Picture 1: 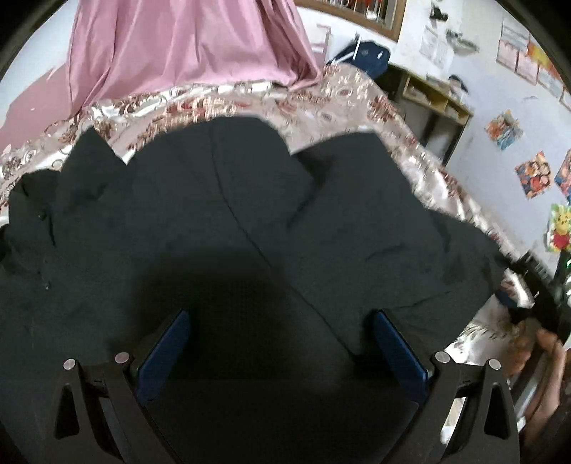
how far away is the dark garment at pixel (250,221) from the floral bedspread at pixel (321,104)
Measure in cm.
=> About 72.7 cm
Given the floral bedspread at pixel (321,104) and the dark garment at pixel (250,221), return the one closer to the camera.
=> The dark garment
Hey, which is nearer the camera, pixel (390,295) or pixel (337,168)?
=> Pixel (390,295)
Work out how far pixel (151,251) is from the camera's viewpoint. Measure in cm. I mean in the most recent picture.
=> About 13.6 cm
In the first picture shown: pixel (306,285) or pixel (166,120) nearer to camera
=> Pixel (306,285)
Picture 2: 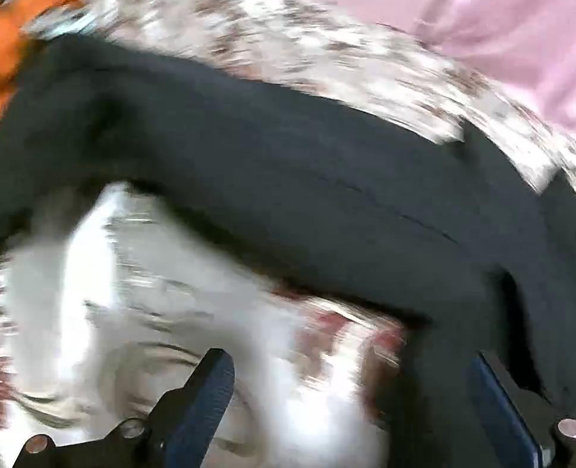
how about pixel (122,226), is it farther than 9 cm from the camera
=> Yes
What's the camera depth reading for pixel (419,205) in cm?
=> About 18.3 cm
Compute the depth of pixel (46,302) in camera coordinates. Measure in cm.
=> About 14.7 cm
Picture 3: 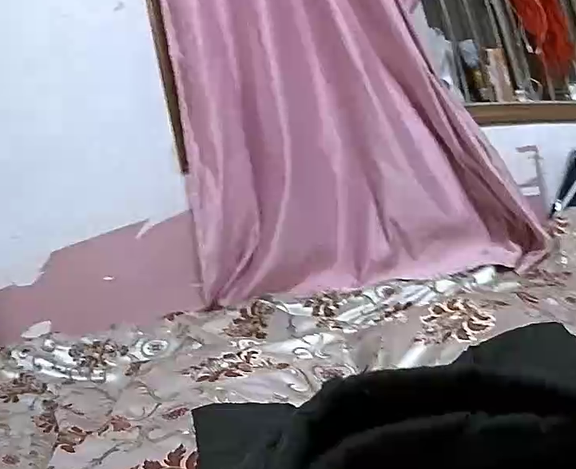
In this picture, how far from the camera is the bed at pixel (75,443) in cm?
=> About 61.6 cm
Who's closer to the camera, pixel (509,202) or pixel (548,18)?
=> Pixel (509,202)
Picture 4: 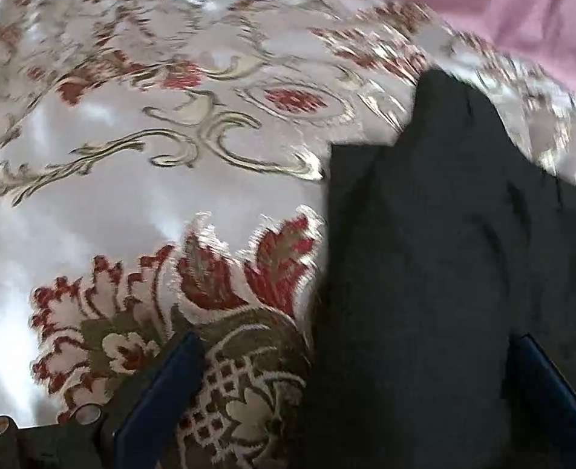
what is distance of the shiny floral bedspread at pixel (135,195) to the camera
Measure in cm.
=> About 14.5 cm
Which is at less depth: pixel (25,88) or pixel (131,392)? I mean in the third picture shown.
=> Pixel (131,392)
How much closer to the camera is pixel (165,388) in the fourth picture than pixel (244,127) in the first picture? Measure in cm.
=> 10.7 cm
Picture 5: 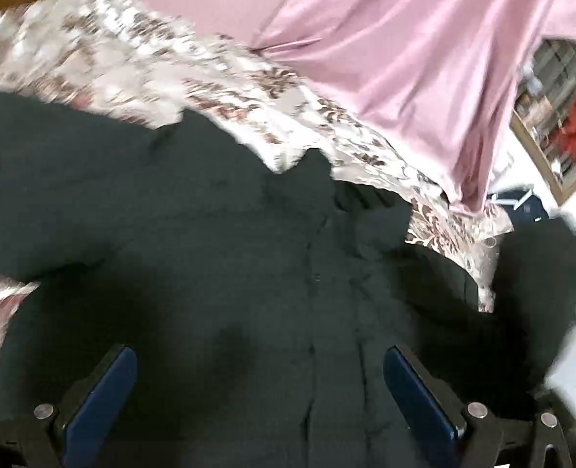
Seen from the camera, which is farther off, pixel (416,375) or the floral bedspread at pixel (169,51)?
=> The floral bedspread at pixel (169,51)
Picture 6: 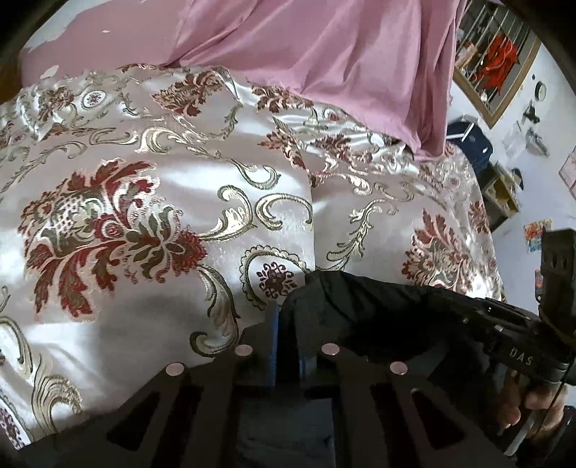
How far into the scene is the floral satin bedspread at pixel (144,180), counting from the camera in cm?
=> About 15.6 cm
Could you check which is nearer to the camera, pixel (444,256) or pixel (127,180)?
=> Pixel (127,180)
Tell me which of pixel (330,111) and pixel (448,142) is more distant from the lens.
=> Pixel (448,142)
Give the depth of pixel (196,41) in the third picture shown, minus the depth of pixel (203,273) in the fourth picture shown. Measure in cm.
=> 126.7 cm
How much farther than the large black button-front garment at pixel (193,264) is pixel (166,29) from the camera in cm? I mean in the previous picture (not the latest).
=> About 51.0 cm
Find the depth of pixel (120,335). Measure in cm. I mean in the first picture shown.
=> About 10.4 cm
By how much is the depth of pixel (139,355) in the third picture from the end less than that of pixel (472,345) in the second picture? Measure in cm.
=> 5.4 cm
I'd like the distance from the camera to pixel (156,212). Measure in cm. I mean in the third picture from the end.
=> About 14.0 cm
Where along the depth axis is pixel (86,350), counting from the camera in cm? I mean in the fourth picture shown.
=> About 10.0 cm
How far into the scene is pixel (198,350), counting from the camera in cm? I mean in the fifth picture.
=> About 18.5 cm
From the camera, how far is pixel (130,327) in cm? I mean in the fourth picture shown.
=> About 10.9 cm
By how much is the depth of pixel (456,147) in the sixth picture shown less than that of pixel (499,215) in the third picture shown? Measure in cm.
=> 75.5 cm
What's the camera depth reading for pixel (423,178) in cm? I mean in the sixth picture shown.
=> About 62.5 cm
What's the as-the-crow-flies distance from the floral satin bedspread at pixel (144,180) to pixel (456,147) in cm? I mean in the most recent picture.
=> About 117.1 cm
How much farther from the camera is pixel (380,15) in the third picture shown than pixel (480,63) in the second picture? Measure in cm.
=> 48.7 cm
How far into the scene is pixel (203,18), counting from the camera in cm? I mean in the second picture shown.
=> About 75.0 cm
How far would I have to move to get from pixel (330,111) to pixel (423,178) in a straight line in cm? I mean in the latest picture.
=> About 38.9 cm
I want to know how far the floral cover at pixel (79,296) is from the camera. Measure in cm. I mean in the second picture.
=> About 15.4 cm
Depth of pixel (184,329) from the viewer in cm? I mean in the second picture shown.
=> About 15.2 cm
